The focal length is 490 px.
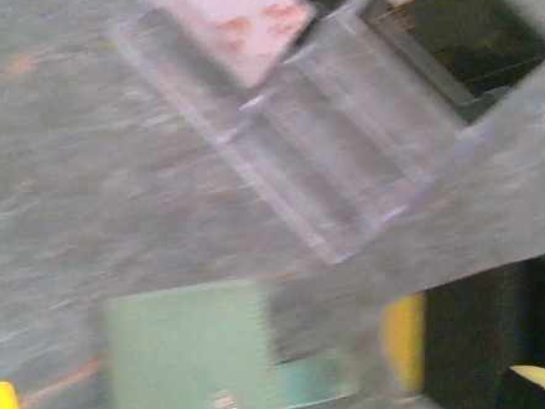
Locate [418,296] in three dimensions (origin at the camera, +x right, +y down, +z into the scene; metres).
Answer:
(0.052, 0.033, 0.175)

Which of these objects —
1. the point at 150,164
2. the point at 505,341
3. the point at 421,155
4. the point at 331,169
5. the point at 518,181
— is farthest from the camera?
the point at 518,181

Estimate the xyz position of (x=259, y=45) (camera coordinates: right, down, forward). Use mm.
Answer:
(-8, -90, 276)

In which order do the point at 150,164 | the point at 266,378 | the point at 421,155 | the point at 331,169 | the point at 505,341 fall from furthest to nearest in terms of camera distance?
the point at 331,169
the point at 421,155
the point at 150,164
the point at 266,378
the point at 505,341

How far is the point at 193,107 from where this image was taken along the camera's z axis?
295 mm

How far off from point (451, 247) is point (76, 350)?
23.4cm

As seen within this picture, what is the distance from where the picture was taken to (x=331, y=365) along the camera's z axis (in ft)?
0.855

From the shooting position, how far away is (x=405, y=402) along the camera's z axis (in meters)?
0.267

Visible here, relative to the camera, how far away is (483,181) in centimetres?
35.5

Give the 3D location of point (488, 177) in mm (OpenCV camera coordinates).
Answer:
(156, -19, 359)

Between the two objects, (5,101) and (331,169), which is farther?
(331,169)

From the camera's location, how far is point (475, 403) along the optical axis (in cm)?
15.5

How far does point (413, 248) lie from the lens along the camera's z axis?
31.0cm

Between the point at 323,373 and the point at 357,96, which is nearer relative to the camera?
the point at 323,373

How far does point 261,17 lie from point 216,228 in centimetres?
11.9

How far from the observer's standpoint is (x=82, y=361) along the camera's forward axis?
0.718 ft

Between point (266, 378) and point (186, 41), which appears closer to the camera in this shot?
point (266, 378)

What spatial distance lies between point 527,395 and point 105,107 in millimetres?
252

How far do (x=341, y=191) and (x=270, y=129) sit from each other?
5.9 cm

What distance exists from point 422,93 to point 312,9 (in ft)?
0.248

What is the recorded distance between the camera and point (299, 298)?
26.9 cm

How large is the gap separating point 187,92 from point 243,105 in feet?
0.116

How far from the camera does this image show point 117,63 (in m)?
0.289
